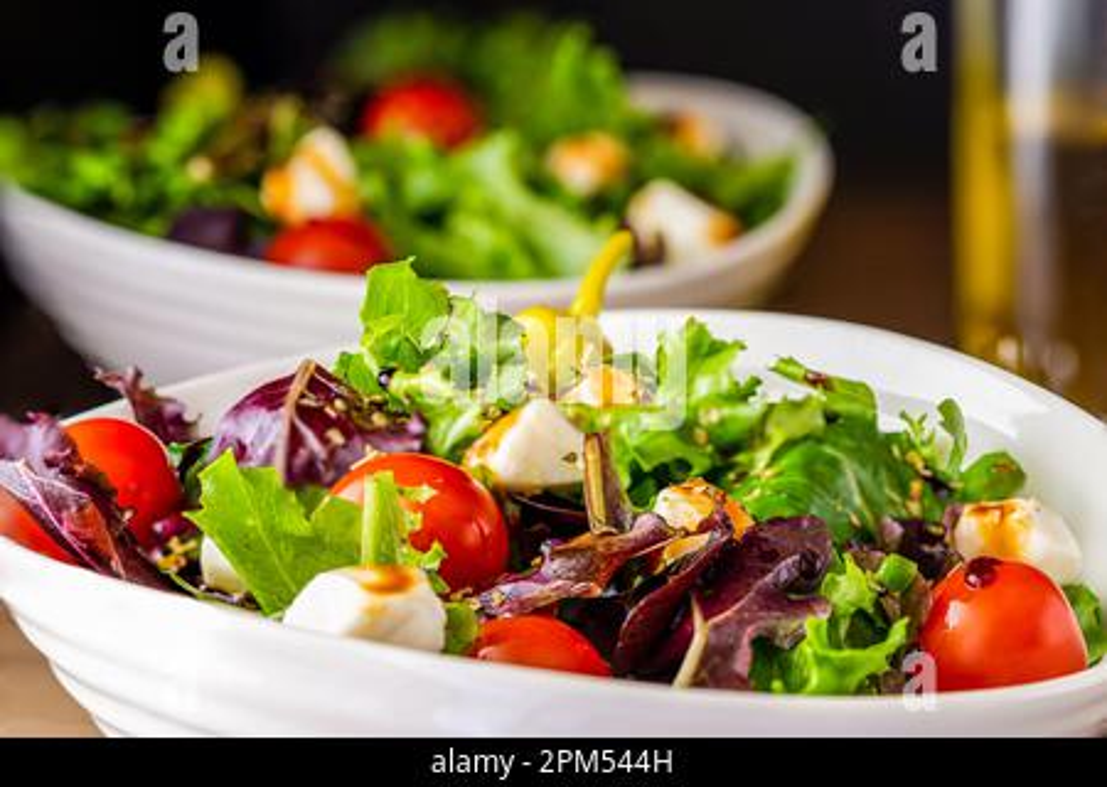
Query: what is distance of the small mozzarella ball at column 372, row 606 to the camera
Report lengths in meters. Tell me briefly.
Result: Roughly 0.477 m from the viewpoint.
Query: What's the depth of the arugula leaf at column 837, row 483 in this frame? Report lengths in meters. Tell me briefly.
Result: The camera is 0.562 m from the arugula leaf at column 837, row 483.
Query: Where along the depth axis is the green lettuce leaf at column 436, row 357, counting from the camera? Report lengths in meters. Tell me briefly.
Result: About 0.562 m.
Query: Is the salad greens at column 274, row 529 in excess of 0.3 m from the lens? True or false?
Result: True
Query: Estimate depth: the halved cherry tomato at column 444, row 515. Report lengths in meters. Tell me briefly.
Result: Roughly 0.519 m.
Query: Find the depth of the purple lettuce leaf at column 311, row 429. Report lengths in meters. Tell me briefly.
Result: It's 0.544 m away.
